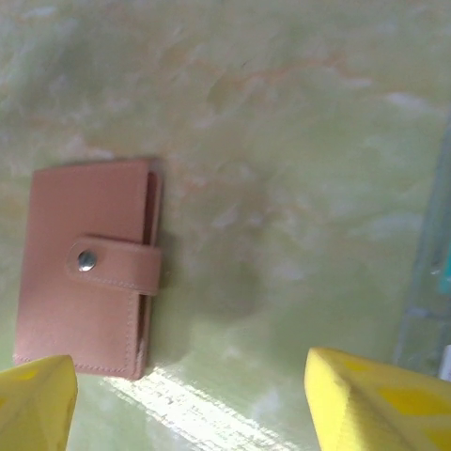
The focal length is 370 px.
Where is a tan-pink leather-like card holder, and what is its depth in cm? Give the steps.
Pixel: (91, 254)
Edges: (79, 371), (102, 163)
Size in the image = sqrt((102 - 79)^2 + (371 - 163)^2) = 209 px
Actual size ≈ 10.4 cm
Distance = focal length * actual size / size in the image = 370 * 10.4 / 209 = 18.4 cm
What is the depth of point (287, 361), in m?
0.157
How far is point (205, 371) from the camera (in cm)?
17.0
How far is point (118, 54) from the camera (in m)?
0.218
